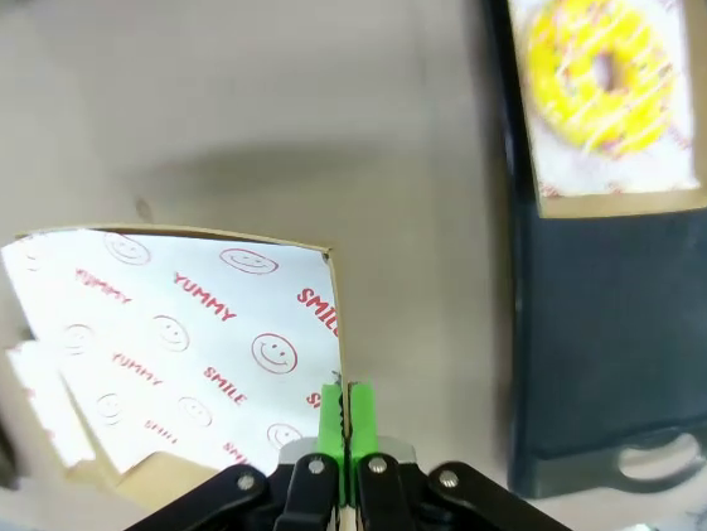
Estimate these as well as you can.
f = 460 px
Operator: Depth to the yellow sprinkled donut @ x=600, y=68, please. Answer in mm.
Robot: about 195 mm
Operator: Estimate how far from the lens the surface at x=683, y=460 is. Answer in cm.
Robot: about 29.0 cm
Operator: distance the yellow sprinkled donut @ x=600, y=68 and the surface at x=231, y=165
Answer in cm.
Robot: about 21.3 cm
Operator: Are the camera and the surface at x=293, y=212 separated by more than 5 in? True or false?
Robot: true
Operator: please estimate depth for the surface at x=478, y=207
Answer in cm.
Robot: about 25.7 cm
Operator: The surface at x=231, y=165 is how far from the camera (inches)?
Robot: about 10.3 in
